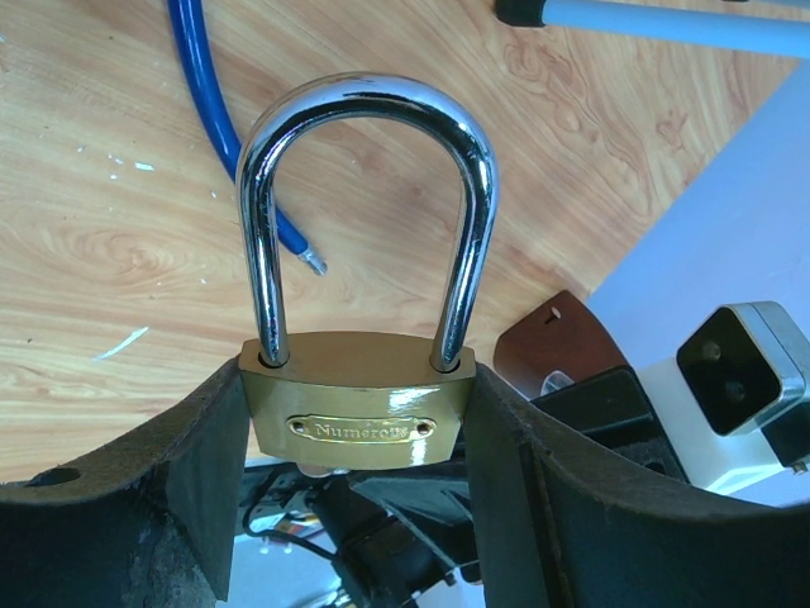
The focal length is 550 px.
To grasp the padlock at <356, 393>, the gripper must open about 50 mm.
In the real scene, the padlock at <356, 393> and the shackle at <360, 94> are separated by 65 mm, point to point.
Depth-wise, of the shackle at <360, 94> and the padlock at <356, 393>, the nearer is the shackle.
